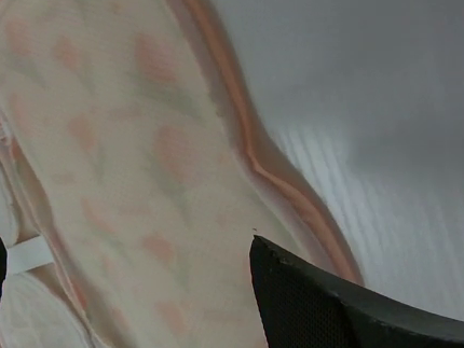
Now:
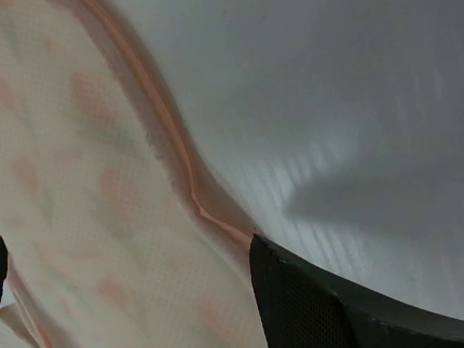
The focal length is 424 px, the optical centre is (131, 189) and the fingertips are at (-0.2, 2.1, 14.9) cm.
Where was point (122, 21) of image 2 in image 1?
out of view
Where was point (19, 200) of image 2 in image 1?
[72, 158]
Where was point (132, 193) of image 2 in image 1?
[186, 151]
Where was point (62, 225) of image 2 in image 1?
[112, 182]
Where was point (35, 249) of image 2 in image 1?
[82, 206]
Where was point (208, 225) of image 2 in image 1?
[261, 180]
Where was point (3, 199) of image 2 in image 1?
[55, 157]
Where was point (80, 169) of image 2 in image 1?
[136, 127]
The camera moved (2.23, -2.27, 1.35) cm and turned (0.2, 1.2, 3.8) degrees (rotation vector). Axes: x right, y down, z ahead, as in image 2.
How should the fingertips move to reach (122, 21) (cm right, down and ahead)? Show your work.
Same point in image 1: out of view, so can't triangulate
Depth: about 17.2 cm
Right of the camera = (x - centre x) * depth / focal length = (122 - 131) * 17.2 / 424 = -0.4 cm
Down from the camera = (y - centre y) * depth / focal length = (21 - 189) * 17.2 / 424 = -6.8 cm
From the fingertips = (right, down, depth) - fingertips = (-0.4, -6.8, 17.2) - (-0.2, 2.1, 14.9) = (-0.2, -8.9, 2.3) cm
Would the fingertips close on that exact spot? no
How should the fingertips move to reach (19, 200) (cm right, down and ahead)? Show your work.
Same point in image 1: (72, 158)
Lens distortion: small
Without the rotation = (72, 158) rotated by (-0.2, -1.2, -3.8) degrees = (61, 164)
Shift in x = 61 - 19 = 42 px
Pixels from centre = 61 - 131 = -70 px
Depth = (focal length * move right - pixels from centre * move ahead) / shift = (424 * 2.23 - (-70) * 1.35) / 42 = (945.52 - (-94.5)) / 42 = 1040.02 / 42 = 24.8 cm
Right of the camera = (x - centre x) * depth / focal length = (19 - 131) * 24.8 / 424 = -6.6 cm
Down from the camera = (y - centre y) * depth / focal length = (200 - 189) * 24.8 / 424 = 0.6 cm
From the fingertips = (right, down, depth) - fingertips = (-6.6, 0.6, 24.8) - (-0.2, 2.1, 14.9) = (-6.4, -1.5, 9.9) cm
Would the fingertips close on that exact spot? no
